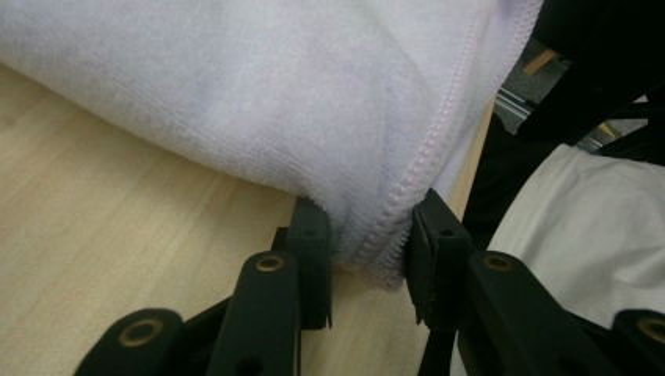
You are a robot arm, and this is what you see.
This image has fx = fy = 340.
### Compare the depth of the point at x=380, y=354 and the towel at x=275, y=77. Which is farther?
The point at x=380, y=354, I'd say.

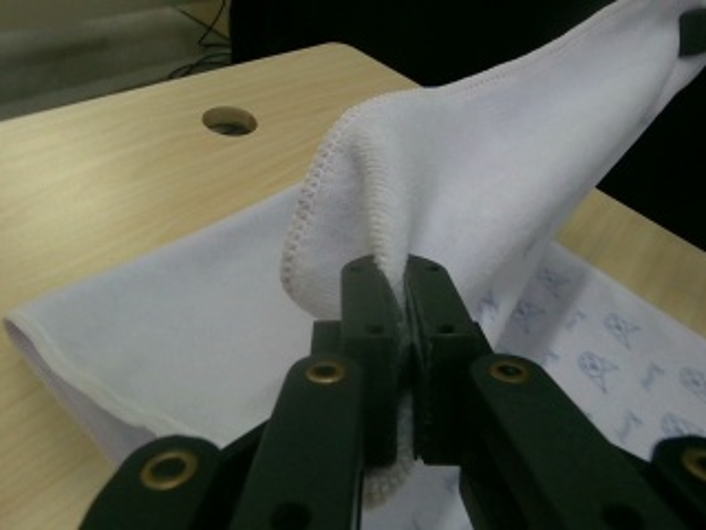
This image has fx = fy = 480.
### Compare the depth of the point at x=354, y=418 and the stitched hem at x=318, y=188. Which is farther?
The stitched hem at x=318, y=188, I'd say.

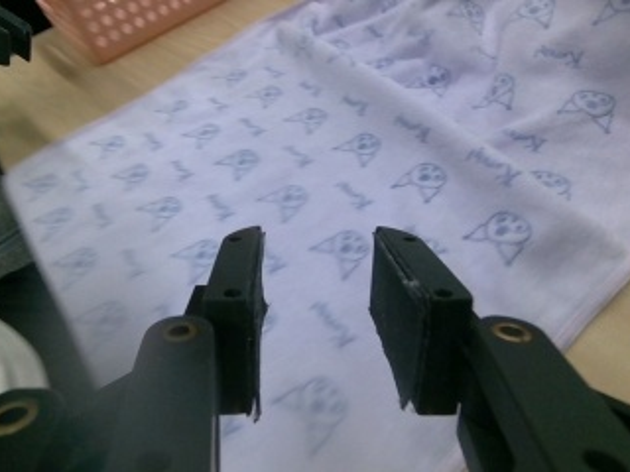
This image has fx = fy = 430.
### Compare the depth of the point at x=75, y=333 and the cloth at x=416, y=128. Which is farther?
The cloth at x=416, y=128, I'd say.

